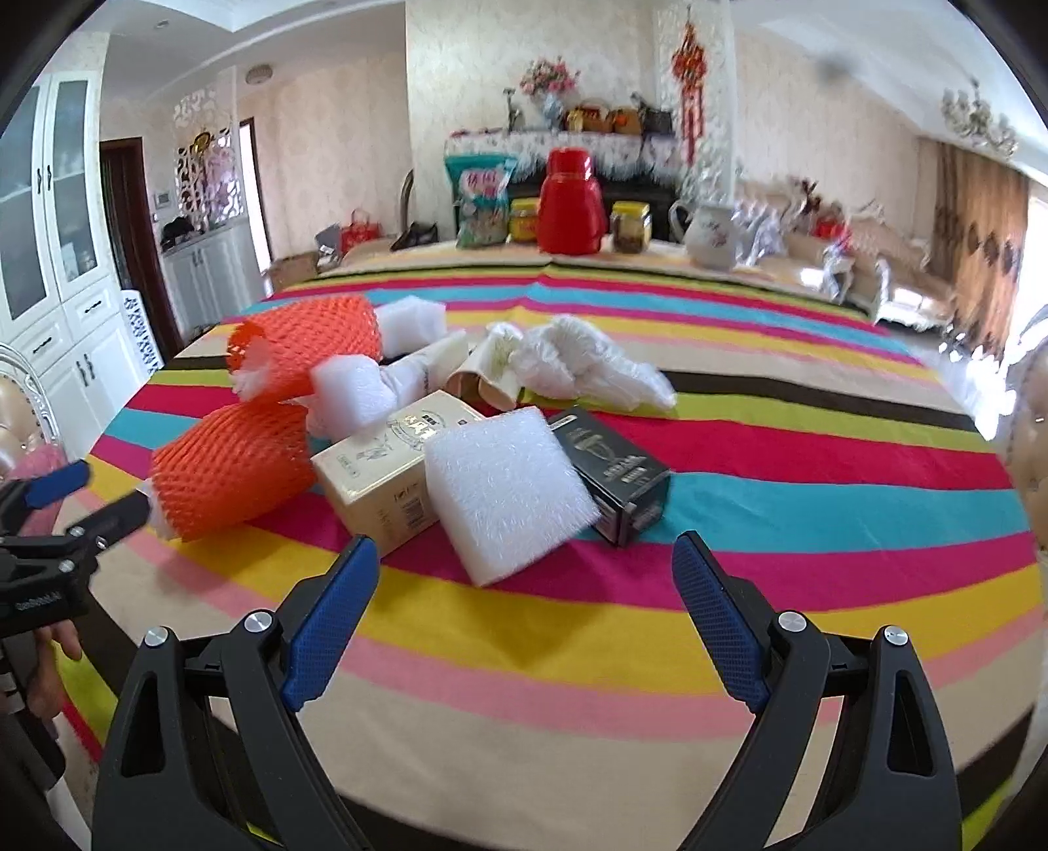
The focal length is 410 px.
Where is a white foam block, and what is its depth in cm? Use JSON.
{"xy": [507, 495], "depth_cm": 17.4}
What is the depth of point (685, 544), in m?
0.105
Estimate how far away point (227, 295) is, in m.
2.464
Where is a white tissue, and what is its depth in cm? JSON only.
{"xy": [412, 323], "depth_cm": 42.0}
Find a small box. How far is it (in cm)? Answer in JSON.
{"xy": [627, 483], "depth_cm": 20.1}
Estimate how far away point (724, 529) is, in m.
0.218
